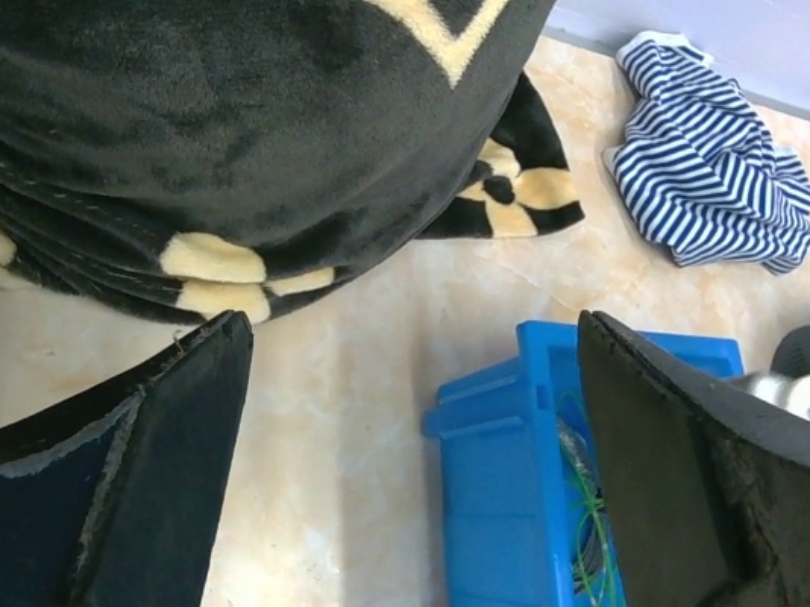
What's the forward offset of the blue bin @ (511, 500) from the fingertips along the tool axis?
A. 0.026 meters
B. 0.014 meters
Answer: A.
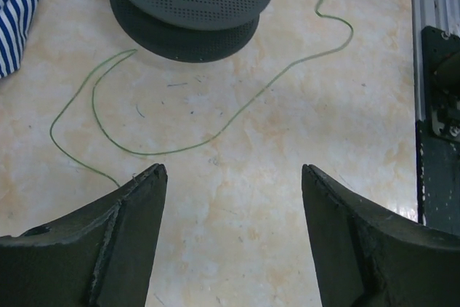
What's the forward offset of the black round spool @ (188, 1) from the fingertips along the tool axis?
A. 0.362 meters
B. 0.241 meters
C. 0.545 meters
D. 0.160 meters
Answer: B.
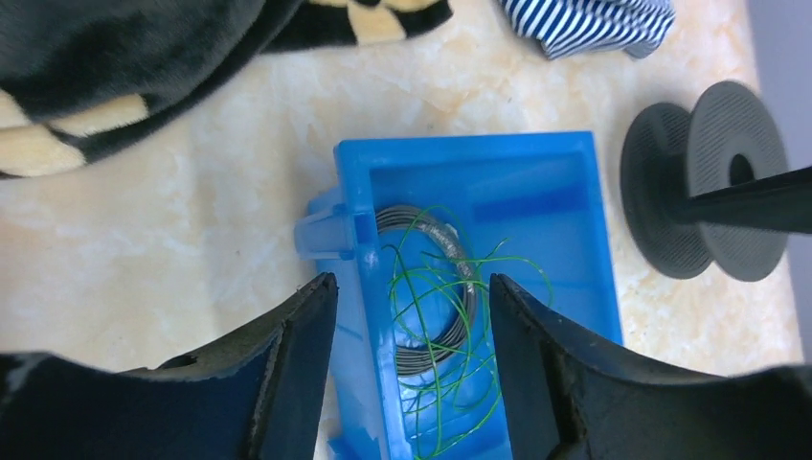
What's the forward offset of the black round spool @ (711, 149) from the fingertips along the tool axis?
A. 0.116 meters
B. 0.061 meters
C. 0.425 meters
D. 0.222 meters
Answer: D.
